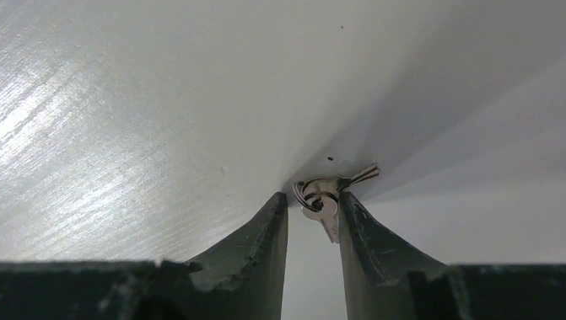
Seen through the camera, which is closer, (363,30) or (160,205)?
(363,30)

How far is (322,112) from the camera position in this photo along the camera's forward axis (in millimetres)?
127

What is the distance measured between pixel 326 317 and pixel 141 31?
16.9 centimetres

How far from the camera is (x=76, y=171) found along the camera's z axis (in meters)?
0.152

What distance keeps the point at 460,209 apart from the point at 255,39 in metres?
0.108

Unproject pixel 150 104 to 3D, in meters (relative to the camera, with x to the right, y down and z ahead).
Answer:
(-0.046, -0.020, 0.131)

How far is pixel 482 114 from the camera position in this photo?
0.123 meters

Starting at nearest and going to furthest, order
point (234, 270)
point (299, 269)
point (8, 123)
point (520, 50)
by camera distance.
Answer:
1. point (234, 270)
2. point (520, 50)
3. point (8, 123)
4. point (299, 269)

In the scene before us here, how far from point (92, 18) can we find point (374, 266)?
0.359ft

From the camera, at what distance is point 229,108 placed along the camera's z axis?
0.129m

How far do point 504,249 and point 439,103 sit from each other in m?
0.089

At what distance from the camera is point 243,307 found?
6.2 cm

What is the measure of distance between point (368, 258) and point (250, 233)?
0.035 metres

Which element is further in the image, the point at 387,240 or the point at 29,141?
the point at 29,141

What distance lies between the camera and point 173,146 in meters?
0.141

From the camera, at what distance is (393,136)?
0.131 metres

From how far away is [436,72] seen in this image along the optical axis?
11.5 centimetres

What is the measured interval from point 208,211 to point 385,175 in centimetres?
7.6

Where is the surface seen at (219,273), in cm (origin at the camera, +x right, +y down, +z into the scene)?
(-1.2, 2.2, 7.2)

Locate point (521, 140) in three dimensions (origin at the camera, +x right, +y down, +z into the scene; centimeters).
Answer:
(8.9, -0.7, 12.7)

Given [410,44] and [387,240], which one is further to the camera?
[410,44]

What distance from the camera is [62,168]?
5.97 inches

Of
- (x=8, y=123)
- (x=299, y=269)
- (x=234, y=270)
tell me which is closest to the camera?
(x=234, y=270)
